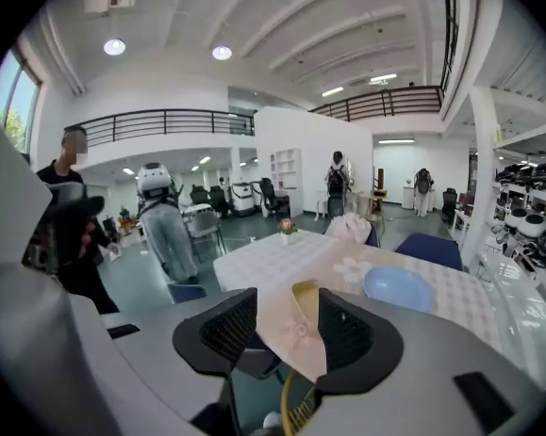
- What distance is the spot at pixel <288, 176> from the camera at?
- 13 ft
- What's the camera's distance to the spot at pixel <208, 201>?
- 13 ft
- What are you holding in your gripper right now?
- My gripper isn't clearly holding anything; its black jaws are open.
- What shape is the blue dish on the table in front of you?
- Round
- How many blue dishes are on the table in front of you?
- There is one blue dish on the table.
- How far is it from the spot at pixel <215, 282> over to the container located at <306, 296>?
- 5 ft
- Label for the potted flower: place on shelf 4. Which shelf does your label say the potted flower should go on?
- Shelf 4
